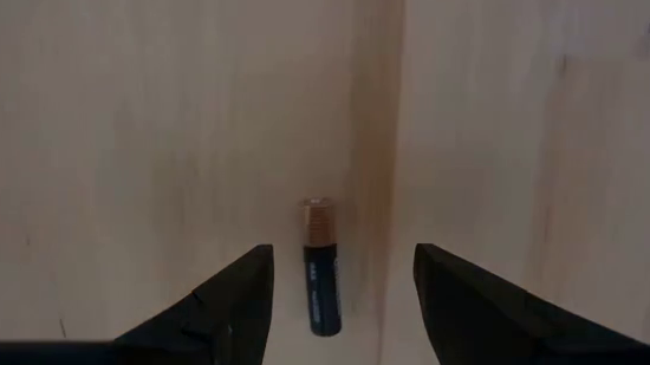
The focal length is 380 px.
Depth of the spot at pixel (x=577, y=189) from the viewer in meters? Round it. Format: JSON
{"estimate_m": 0.12}
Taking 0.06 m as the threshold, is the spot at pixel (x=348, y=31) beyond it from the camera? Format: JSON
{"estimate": true}
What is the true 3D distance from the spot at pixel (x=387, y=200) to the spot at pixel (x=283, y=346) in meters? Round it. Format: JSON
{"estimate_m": 0.06}
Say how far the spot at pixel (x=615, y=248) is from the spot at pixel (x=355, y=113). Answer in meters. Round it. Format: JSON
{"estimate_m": 0.10}
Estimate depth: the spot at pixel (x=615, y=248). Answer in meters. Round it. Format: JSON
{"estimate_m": 0.13}
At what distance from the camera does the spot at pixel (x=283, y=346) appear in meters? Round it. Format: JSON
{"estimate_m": 0.13}
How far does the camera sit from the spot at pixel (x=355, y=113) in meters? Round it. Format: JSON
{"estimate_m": 0.11}
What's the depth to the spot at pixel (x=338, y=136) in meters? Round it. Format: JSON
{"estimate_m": 0.11}
